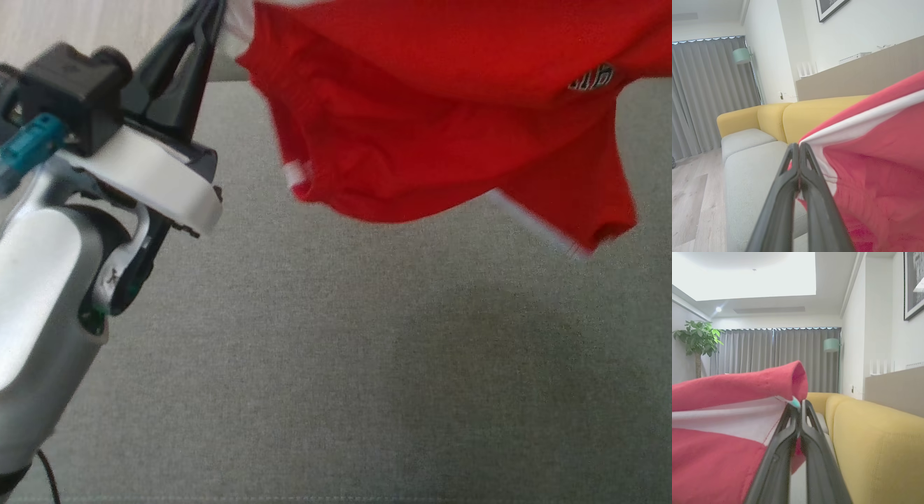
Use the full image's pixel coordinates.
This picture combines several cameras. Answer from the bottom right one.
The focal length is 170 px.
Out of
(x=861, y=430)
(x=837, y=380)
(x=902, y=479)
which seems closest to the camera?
(x=902, y=479)

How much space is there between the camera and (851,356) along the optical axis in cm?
255.0

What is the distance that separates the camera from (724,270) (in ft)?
8.100

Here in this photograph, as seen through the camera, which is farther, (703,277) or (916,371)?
(703,277)

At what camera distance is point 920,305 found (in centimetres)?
125.8

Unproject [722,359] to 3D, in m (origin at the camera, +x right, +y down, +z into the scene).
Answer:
(-1.778, -0.422, 4.089)

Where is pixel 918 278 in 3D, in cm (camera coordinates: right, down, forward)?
(89.2, -73.7, 130.3)

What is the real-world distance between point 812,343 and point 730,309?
1.911 metres

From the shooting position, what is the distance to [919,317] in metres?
1.335

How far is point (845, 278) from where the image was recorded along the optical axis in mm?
2638

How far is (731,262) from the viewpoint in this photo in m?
2.335

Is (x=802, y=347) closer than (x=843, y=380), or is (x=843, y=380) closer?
(x=843, y=380)

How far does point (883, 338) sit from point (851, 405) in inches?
41.95

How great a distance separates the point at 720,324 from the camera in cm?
416.5

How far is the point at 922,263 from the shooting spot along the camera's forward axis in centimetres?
125.3

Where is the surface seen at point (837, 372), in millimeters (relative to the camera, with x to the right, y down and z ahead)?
(876, -117, 3834)

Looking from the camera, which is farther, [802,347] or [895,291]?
[802,347]

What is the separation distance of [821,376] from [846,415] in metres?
2.896

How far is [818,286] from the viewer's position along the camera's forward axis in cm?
289.0

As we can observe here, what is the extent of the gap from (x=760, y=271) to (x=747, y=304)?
3.803 feet

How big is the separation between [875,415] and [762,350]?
11.879 ft

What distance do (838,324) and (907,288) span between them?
2.450m

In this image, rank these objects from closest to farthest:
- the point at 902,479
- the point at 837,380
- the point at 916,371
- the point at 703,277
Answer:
1. the point at 902,479
2. the point at 916,371
3. the point at 703,277
4. the point at 837,380
